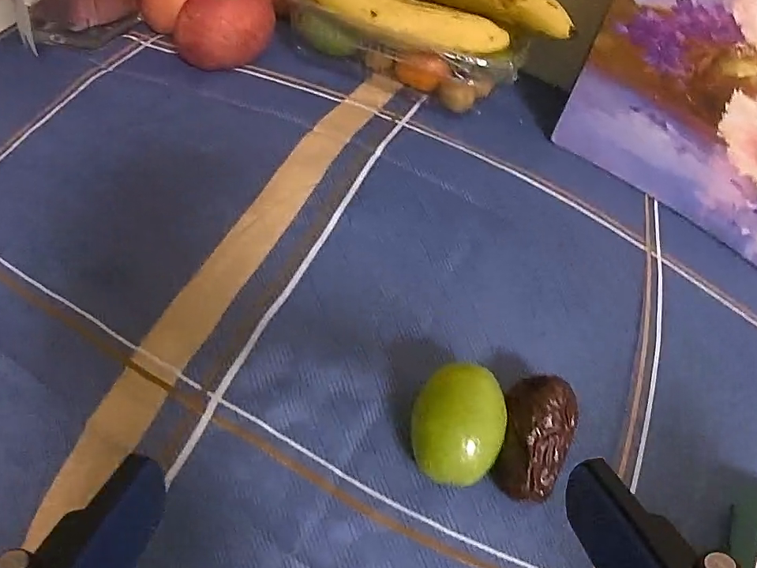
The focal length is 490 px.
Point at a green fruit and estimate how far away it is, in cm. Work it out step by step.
Position in the image: (460, 408)
Opposite edges: (459, 363), (459, 486)
Span in pixels = 486 - 363 = 123 px
True span: about 5.0 cm
Depth = focal length * true span / span in pixels = 490 * 5.0 / 123 = 19.9 cm
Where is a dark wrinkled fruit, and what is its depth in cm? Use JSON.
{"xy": [543, 411], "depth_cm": 19.3}
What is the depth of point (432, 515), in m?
0.192
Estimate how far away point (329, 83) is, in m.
0.333
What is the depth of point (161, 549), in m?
0.167
